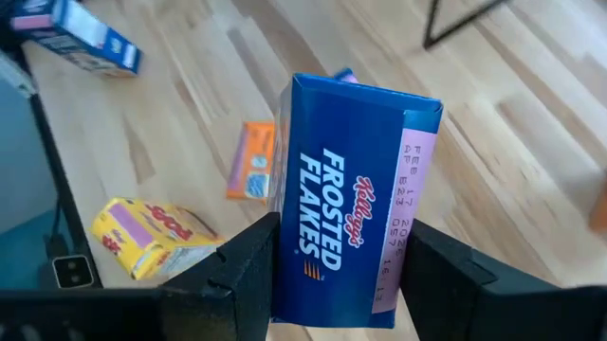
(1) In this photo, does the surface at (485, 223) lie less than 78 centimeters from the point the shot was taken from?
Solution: yes
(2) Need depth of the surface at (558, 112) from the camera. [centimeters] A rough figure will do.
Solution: Roughly 34 centimeters.
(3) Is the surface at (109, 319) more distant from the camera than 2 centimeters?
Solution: yes
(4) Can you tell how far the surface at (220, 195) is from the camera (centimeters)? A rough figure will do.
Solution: The camera is 40 centimeters from the surface at (220, 195).
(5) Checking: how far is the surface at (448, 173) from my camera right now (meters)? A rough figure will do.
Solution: About 0.35 meters.
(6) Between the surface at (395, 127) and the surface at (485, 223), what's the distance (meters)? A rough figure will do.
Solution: It's about 0.31 meters.
